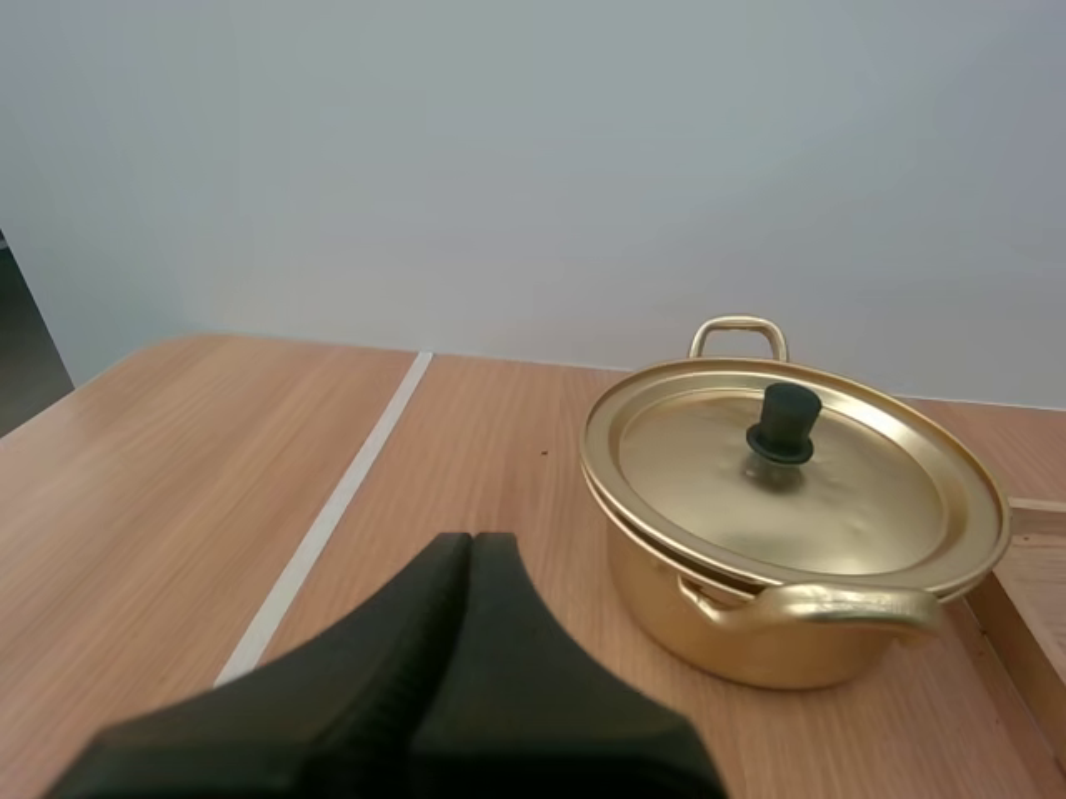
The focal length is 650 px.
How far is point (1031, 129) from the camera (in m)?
0.373
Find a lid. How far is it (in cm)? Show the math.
Pixel: (775, 473)
Edge pixels: (623, 380), (961, 587)
Apparent span = sqrt((961 - 623)^2 + (587 - 380)^2) = 396 px
True span ≈ 16.8 cm
Distance = focal length * true span / apparent span = 650 * 16.8 / 396 = 27.6 cm
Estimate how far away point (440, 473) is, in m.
0.376
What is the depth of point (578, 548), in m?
0.328
